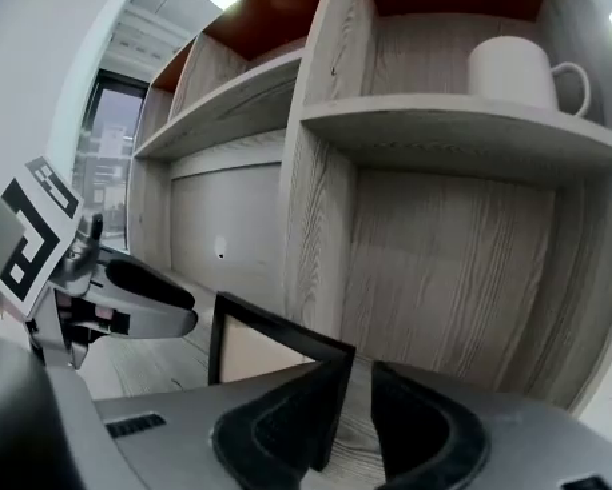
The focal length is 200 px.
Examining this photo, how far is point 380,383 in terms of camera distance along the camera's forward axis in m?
0.088

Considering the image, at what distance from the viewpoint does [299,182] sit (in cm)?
16.1

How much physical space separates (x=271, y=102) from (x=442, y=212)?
24.7 cm

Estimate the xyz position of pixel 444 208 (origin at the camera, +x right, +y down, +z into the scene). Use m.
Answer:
(0.156, -0.045, 0.196)

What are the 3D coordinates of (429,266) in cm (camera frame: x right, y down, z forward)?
(14.5, 2.4, 20.8)

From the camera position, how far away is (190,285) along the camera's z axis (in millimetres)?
512

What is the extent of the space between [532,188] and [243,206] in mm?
448

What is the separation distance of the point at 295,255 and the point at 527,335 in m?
0.270

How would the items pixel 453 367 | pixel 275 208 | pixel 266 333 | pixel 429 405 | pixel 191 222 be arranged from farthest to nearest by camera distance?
pixel 191 222, pixel 275 208, pixel 453 367, pixel 266 333, pixel 429 405

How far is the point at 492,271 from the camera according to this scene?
0.163 m

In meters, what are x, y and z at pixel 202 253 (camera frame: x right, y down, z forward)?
(-0.260, 0.017, 0.502)

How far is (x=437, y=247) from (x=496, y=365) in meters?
0.177

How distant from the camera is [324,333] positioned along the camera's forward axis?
23.9 cm

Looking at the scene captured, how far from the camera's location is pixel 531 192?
13.2cm

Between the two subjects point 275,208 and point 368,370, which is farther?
point 275,208

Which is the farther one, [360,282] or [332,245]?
[360,282]

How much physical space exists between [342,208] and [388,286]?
0.115 m

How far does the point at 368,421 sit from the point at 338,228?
211 mm

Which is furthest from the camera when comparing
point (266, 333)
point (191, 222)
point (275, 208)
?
point (191, 222)

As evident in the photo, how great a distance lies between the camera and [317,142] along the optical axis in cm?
16.8

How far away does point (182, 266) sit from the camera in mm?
582

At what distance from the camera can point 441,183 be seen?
0.196m
